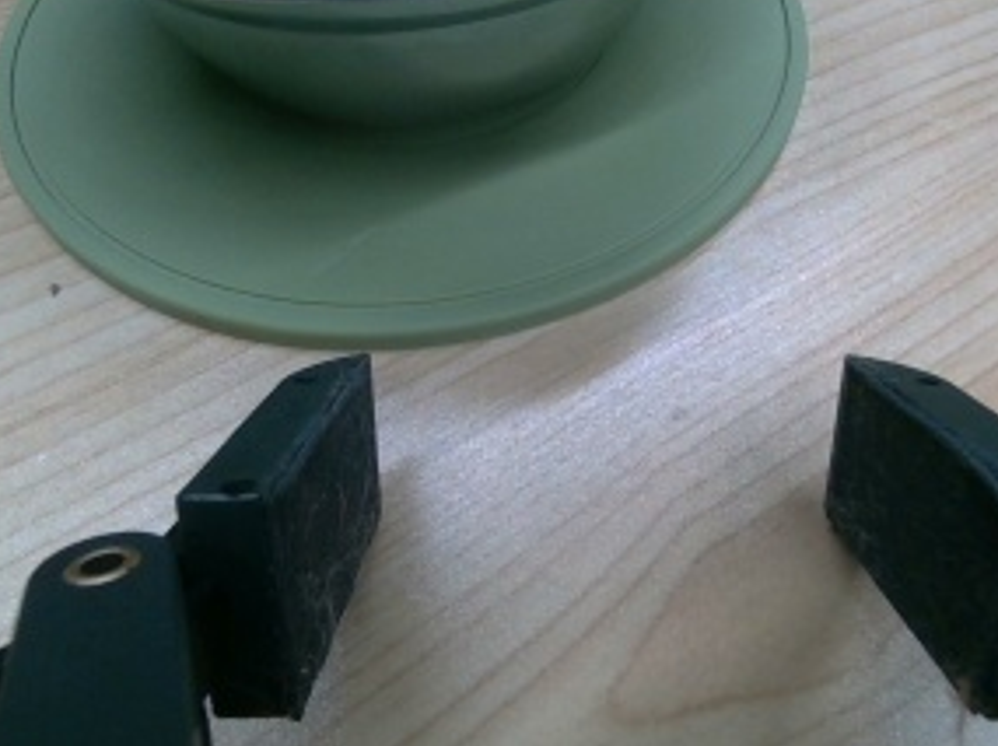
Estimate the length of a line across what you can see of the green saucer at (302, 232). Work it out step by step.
True size ≈ 13.9 cm
Edge pixels: (7, 168), (784, 137)
Apparent size = √((784 - 7)² + (168 - 137)²) = 778 px
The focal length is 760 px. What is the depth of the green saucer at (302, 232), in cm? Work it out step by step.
Distance = focal length × true size / apparent size = 760 × 13.9 / 778 = 13.6 cm
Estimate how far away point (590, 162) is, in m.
0.134
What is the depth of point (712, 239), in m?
0.130
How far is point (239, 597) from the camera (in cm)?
6.5
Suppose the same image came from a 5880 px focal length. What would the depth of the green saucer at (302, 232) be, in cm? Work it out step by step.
Distance = focal length × true size / apparent size = 5880 × 13.9 / 778 = 105.1 cm
